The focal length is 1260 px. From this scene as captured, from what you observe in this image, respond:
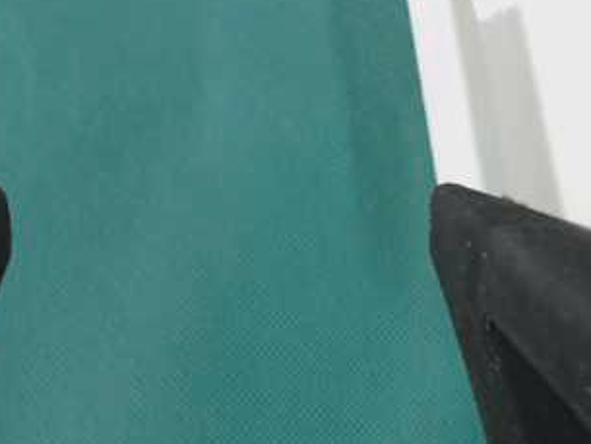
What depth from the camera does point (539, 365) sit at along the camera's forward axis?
0.118 m

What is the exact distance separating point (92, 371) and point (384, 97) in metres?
0.102

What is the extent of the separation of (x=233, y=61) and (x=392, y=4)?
46 mm

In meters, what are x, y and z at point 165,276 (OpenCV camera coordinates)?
(-0.031, 0.013, 0.300)

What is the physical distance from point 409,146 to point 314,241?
3.6cm

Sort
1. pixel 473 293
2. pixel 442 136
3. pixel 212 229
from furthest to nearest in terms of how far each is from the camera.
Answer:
pixel 212 229
pixel 442 136
pixel 473 293

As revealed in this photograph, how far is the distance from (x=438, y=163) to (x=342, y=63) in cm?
6.1

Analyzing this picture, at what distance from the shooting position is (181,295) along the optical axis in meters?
0.298

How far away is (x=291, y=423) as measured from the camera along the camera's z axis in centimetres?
28.9

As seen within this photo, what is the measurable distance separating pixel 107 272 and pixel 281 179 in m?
0.049

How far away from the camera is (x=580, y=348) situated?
0.107 meters

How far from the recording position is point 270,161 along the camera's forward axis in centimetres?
31.4

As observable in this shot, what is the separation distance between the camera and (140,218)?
30.5cm

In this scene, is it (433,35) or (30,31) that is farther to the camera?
(30,31)

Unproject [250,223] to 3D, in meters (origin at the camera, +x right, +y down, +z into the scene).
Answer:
(-0.011, 0.000, 0.307)

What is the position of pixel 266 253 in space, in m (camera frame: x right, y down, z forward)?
(-0.007, 0.007, 0.305)

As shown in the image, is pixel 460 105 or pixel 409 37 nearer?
pixel 460 105

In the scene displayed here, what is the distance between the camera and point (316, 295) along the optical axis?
30.2 cm

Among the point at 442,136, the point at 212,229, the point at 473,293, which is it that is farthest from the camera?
the point at 212,229

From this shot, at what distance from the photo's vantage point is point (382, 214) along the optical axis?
312 millimetres

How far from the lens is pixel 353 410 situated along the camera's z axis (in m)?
0.292

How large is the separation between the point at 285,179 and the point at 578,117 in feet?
0.257

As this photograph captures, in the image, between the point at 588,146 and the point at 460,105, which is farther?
the point at 588,146
